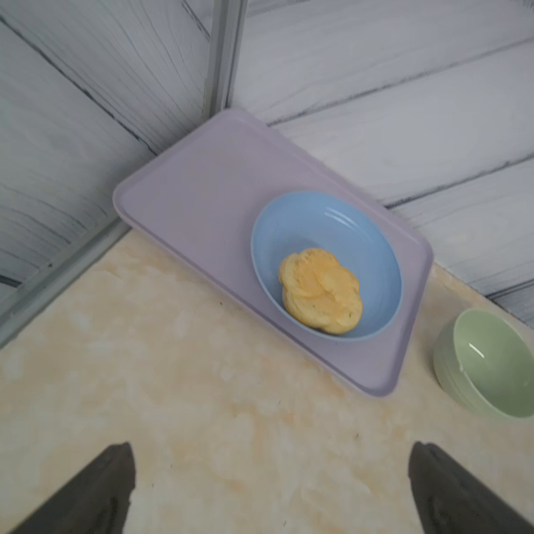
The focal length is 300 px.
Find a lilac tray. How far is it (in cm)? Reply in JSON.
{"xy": [195, 199], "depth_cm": 36.6}
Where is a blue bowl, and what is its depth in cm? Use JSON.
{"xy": [304, 219], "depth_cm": 39.8}
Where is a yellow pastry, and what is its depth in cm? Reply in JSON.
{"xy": [322, 301], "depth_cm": 30.7}
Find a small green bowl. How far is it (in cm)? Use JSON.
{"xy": [485, 366], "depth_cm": 35.6}
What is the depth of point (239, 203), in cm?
38.7
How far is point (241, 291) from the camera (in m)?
0.333
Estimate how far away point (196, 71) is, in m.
0.380
